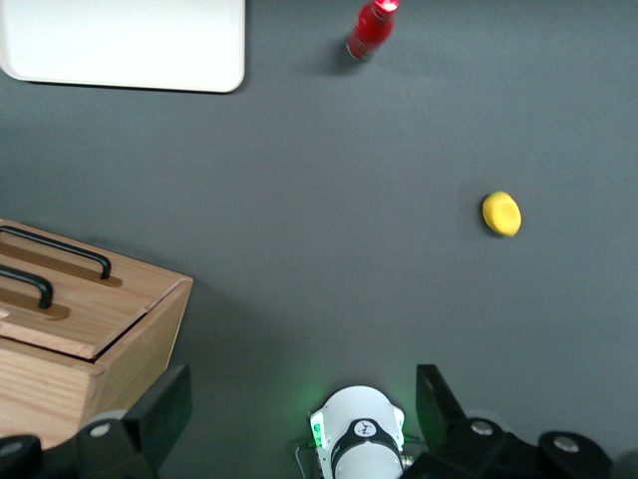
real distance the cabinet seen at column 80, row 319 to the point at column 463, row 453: 0.460 m
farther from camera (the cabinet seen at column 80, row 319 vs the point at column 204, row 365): the point at column 204, row 365
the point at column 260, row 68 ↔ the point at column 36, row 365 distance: 0.517 m
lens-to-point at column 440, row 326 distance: 0.753 m
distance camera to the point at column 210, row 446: 0.770 m
